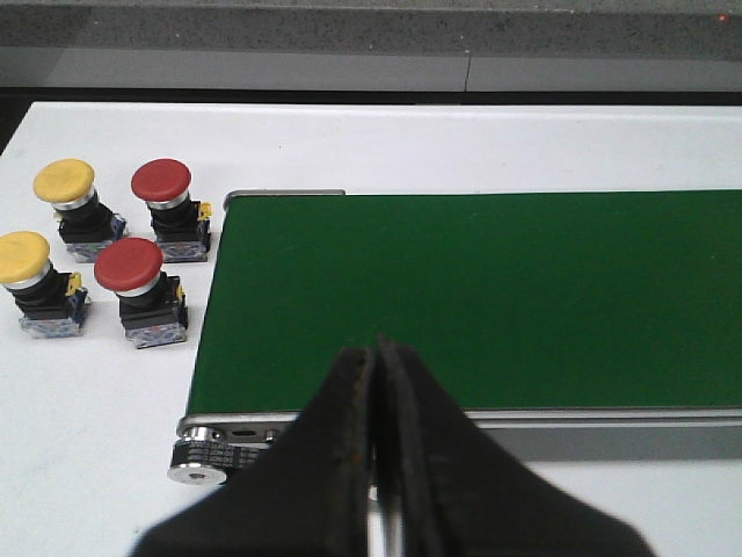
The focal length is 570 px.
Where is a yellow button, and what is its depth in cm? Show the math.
Location: (65, 180)
Opposite edges: (34, 181), (92, 181)
Size in the image = 92 - 34 = 58 px
True size: about 3.7 cm
Depth = focal length * true size / size in the image = 570 * 3.7 / 58 = 36.4 cm
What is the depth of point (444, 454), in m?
0.074
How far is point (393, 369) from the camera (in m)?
0.104
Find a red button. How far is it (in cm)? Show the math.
Location: (160, 180)
Opposite edges: (131, 180), (189, 180)
Size in the image = 189 - 131 = 58 px
True size: about 3.7 cm
Depth = focal length * true size / size in the image = 570 * 3.7 / 58 = 36.4 cm
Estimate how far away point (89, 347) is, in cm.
37.7
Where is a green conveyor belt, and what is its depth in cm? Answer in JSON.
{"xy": [537, 301], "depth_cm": 32.3}
